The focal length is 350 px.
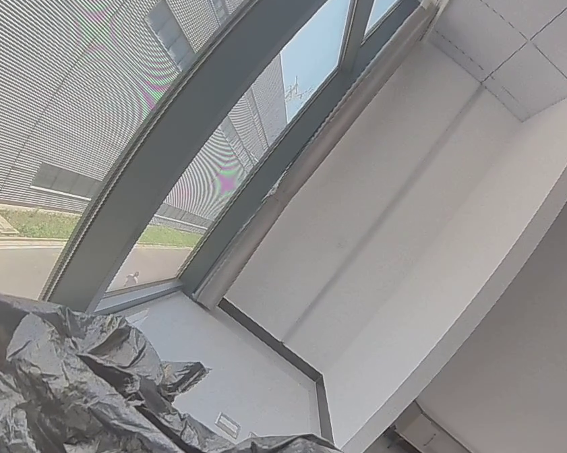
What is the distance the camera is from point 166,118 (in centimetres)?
108.0

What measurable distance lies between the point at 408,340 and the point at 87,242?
171.2 centimetres

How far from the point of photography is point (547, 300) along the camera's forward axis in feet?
8.411

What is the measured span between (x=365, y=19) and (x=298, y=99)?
65.3 centimetres

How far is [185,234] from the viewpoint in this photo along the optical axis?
2.152m

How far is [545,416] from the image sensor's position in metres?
2.449

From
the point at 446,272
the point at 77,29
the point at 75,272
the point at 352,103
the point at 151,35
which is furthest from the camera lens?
the point at 352,103

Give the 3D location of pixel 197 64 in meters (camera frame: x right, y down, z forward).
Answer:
(-0.262, -0.521, 1.083)

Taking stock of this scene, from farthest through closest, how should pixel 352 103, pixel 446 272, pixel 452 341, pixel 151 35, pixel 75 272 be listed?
pixel 352 103 → pixel 446 272 → pixel 452 341 → pixel 75 272 → pixel 151 35

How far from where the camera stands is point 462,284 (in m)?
1.815

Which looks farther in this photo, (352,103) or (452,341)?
(352,103)

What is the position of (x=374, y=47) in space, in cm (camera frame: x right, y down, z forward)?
(67.1, -136.2, 255.8)

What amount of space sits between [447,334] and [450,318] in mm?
107

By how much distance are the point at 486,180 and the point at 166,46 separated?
2.577 meters

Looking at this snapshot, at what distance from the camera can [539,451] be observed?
7.908ft

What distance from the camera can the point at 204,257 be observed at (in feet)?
8.346

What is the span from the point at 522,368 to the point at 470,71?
2.588 m

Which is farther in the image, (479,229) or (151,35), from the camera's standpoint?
(479,229)

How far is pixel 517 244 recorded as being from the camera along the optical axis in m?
1.614

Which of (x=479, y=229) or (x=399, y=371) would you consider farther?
(x=479, y=229)

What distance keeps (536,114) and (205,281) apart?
3005 millimetres

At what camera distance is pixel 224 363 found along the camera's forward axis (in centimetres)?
188.8

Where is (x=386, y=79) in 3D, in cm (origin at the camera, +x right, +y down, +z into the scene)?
(77.4, -113.8, 263.2)
